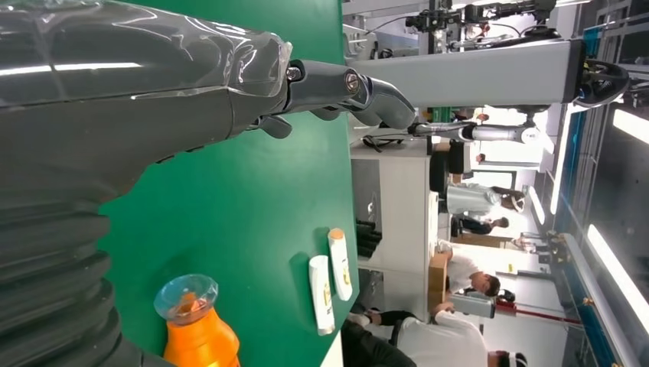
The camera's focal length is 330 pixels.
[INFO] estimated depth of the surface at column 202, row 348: 35.0 cm
